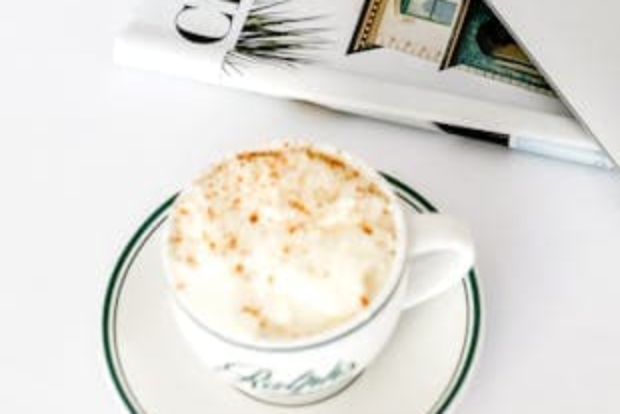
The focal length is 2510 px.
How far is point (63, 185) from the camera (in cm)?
106.3
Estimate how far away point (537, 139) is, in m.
1.064
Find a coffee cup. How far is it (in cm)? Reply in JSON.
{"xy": [301, 269], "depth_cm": 92.8}
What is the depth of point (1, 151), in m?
1.080
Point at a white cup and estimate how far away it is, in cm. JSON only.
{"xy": [353, 341], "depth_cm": 92.5}
